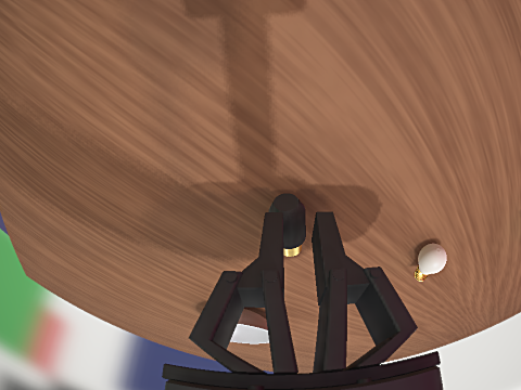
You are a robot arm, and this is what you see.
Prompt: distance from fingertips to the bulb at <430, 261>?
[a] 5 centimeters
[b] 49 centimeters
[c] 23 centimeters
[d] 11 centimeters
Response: [d] 11 centimeters

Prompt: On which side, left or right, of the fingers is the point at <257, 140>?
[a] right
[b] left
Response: [b] left

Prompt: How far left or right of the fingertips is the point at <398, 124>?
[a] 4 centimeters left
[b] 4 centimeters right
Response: [b] 4 centimeters right

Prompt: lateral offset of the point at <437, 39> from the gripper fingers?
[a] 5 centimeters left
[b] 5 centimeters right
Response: [b] 5 centimeters right

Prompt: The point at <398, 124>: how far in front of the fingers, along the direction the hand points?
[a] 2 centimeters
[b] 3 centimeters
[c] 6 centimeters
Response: [a] 2 centimeters

